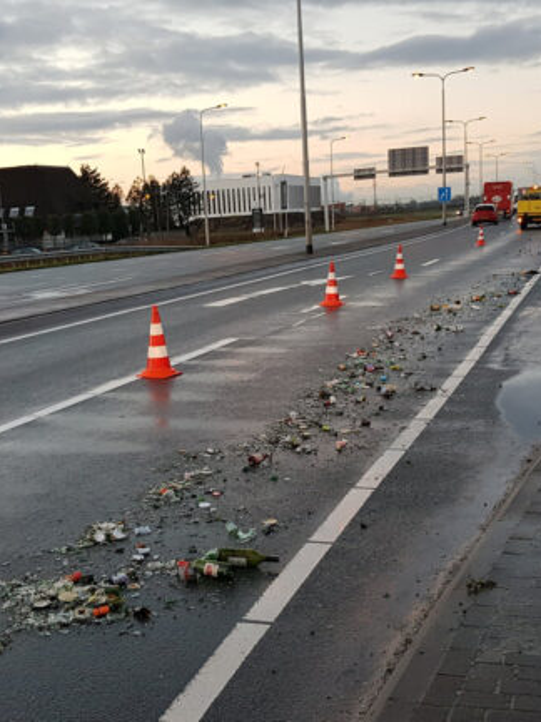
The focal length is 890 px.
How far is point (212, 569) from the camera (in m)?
4.809
